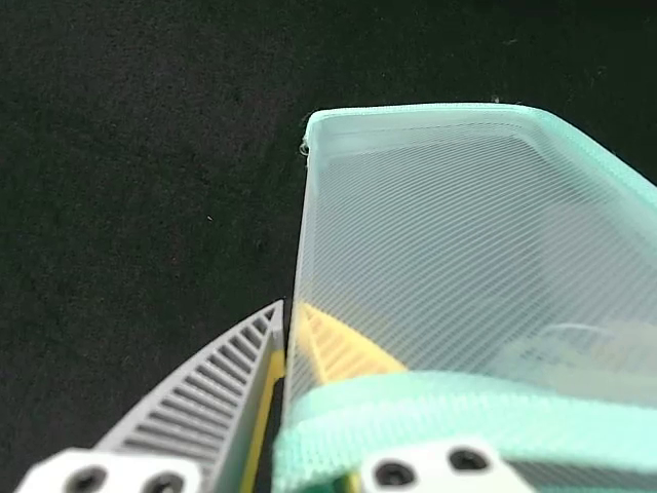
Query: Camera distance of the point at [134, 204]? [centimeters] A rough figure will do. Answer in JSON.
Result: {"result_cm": 22}
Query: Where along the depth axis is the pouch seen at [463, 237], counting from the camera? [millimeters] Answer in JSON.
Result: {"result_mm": 202}
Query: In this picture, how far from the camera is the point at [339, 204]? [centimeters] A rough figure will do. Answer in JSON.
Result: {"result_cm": 21}
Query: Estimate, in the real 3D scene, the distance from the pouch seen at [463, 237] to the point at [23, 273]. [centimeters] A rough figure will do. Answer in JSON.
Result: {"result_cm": 20}
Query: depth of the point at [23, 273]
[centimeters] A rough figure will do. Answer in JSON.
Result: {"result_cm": 21}
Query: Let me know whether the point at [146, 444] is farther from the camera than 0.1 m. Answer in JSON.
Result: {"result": false}
